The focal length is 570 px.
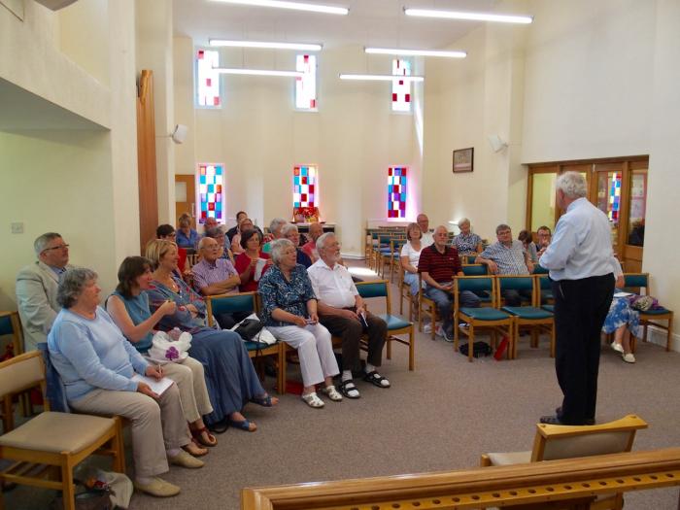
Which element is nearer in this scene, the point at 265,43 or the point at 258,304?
the point at 258,304

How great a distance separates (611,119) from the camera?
6.97 meters

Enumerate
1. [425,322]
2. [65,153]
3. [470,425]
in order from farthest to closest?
[425,322], [65,153], [470,425]

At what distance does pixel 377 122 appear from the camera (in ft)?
42.8

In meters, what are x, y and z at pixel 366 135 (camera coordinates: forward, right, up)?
(13.02, 0.61, 2.74)

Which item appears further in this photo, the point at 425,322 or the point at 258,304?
the point at 425,322

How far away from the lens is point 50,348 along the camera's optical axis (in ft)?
9.09

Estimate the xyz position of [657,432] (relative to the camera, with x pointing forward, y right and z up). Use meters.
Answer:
(3.59, 2.01, -1.12)

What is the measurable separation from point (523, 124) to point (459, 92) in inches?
103

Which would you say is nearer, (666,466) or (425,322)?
(666,466)

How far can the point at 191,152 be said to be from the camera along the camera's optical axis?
12000 millimetres

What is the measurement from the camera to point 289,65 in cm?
1287

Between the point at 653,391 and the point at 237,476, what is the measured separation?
10.6ft

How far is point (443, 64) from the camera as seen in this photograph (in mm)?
12016

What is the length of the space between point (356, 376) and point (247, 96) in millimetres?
9470

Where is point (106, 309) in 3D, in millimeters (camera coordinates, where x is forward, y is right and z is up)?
(3350, -1381, -322)

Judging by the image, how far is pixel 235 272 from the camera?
16.1ft

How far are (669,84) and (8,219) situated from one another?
6156mm

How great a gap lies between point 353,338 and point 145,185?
4.14 meters

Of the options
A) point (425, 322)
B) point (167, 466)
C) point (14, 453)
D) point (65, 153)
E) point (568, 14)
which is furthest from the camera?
point (568, 14)

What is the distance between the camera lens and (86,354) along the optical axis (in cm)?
273

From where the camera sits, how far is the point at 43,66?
308 cm

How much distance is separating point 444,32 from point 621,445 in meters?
10.6
